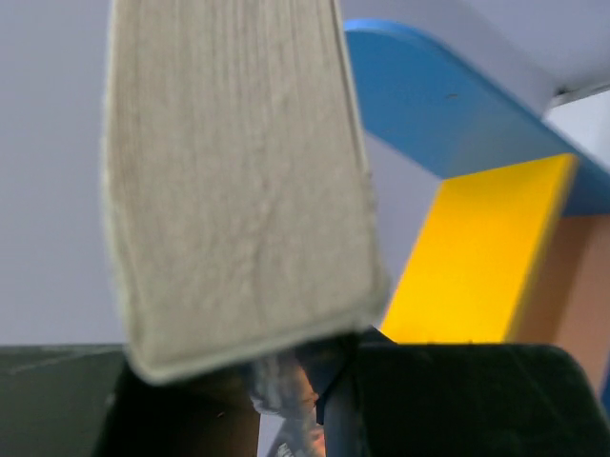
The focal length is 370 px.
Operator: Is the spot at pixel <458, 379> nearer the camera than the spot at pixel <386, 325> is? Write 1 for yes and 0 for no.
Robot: 1
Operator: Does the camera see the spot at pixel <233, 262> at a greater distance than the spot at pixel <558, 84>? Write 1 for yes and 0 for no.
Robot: 0
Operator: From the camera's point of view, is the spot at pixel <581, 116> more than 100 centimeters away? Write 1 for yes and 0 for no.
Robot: 0
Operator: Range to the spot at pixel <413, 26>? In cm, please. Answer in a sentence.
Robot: The z-distance from the camera to the spot at pixel <413, 26> is 68.7 centimeters.
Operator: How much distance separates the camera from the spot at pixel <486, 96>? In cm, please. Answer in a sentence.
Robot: The spot at pixel <486, 96> lies at roughly 34.0 centimeters from the camera.
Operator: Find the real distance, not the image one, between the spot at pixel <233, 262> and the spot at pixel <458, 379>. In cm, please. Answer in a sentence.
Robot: The 3D distance between the spot at pixel <233, 262> and the spot at pixel <458, 379> comes to 2.8 centimeters.
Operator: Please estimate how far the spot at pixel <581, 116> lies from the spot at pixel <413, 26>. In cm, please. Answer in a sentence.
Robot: The distance of the spot at pixel <581, 116> from the spot at pixel <413, 26> is about 37.2 centimeters.
